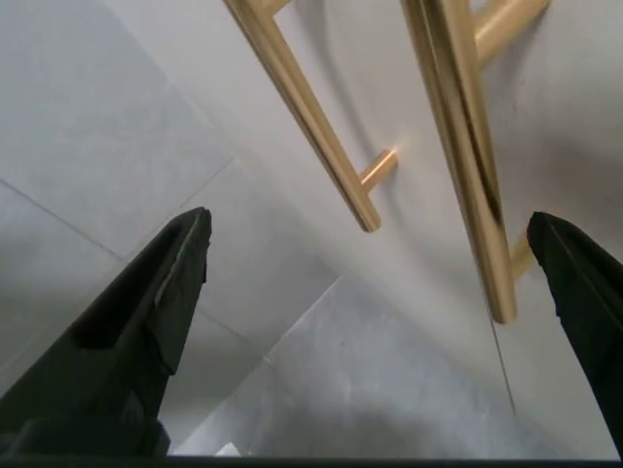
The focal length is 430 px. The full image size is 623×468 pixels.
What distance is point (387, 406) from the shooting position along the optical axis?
0.72 meters

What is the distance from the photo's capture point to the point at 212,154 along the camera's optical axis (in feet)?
1.87

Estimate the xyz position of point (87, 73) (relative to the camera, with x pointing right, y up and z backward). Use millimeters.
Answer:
(-231, 166, -453)

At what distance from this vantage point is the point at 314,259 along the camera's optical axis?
0.78 m

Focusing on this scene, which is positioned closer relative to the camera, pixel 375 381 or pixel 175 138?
pixel 175 138

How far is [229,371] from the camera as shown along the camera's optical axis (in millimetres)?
828

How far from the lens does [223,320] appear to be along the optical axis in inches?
28.82

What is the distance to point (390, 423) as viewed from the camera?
27.78 inches

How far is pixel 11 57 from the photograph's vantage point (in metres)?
0.41

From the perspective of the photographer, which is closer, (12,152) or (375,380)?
(12,152)

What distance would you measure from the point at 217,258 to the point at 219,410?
0.38 metres

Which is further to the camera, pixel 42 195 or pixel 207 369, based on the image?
pixel 207 369

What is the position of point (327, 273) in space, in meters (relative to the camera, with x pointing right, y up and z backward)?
(0.034, -0.078, -0.829)

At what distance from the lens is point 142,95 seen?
492 millimetres

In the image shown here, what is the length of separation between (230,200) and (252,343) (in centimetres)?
32.4

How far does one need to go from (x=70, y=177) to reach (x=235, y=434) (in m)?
0.59

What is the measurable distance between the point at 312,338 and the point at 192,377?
0.763 ft

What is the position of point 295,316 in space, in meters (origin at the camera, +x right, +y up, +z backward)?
(-0.029, -0.160, -0.827)

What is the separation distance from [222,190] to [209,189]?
1.9 centimetres

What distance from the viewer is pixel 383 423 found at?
71.1 centimetres

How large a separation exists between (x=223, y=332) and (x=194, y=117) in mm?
380
